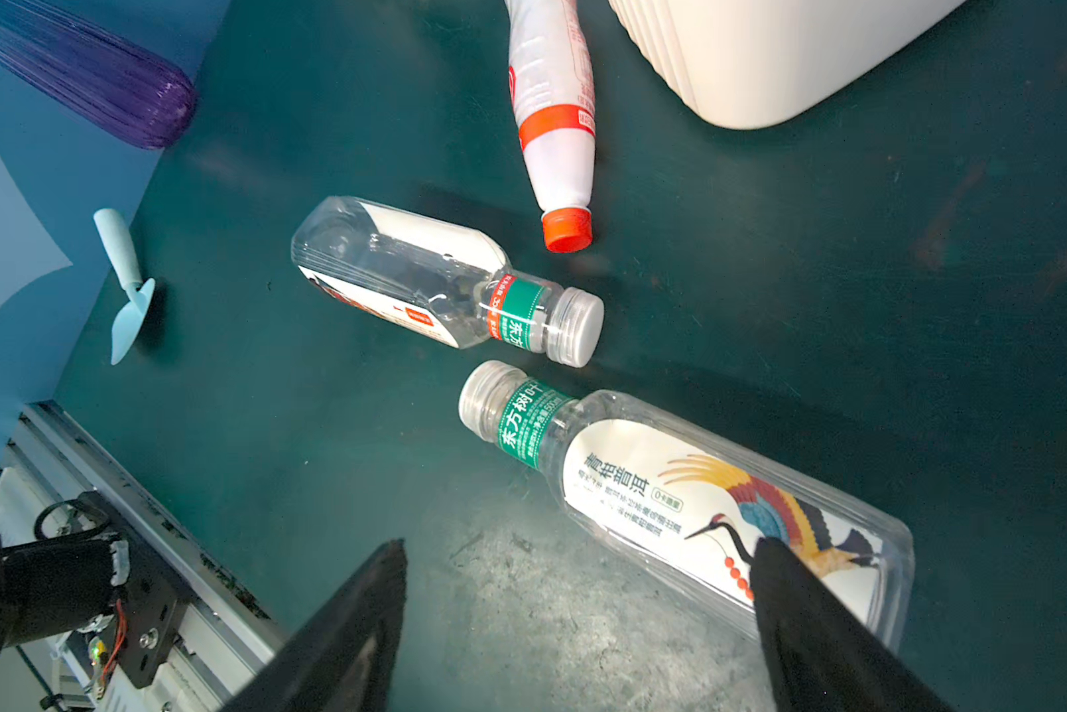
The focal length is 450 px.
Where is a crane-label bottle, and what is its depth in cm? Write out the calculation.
Position in the image: (688, 487)
Endpoints: (459, 409), (904, 611)
Size in the image = sqrt((904 - 459)^2 + (611 - 409)^2) = 489 px
Actual size ≈ 20.2 cm
Distance from the camera = focal length * actual size / size in the image = 450 * 20.2 / 489 = 18.6 cm
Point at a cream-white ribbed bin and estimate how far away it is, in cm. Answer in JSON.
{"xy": [791, 32], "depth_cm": 19.2}
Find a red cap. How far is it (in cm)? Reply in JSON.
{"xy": [567, 231], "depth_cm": 26.8}
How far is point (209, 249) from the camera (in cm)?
46.7
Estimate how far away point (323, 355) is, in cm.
36.2
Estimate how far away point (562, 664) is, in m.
0.24
